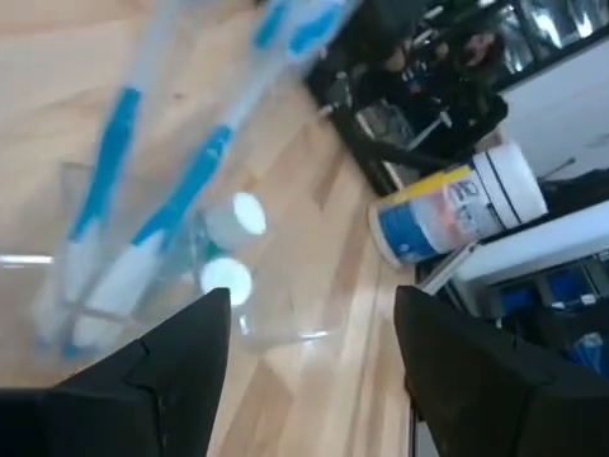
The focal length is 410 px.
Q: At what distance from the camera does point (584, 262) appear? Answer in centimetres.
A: The camera is 458.9 cm from point (584, 262).
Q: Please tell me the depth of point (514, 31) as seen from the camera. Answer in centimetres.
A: That's 446.8 cm.
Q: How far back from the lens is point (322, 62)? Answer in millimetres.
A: I'd say 613 mm.
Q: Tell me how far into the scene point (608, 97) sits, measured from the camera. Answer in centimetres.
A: Estimated at 429.1 cm.
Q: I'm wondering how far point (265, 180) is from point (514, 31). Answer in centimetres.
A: My estimate is 506.5 cm.
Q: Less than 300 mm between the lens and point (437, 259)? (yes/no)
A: No
